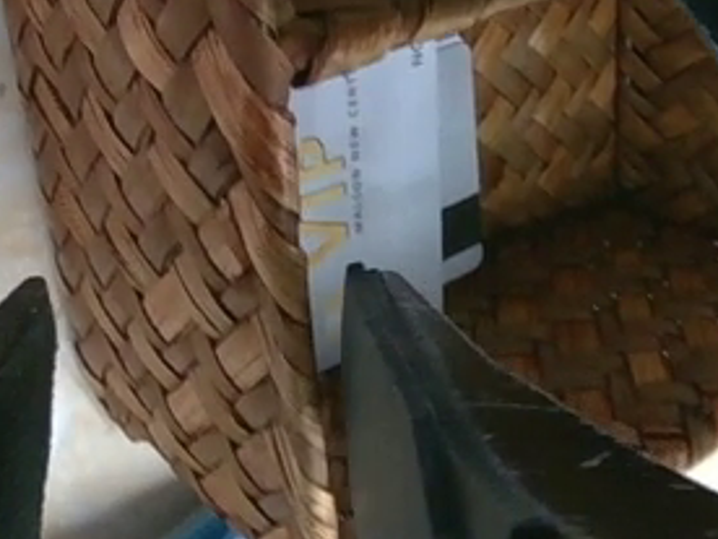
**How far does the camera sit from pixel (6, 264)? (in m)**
0.194 m

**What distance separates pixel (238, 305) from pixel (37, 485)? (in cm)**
3.4 cm

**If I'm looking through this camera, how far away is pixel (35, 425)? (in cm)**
12.4 cm

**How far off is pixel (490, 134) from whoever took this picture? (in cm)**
26.0 cm

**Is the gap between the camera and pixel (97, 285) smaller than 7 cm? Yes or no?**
No

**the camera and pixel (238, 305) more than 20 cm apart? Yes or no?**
No

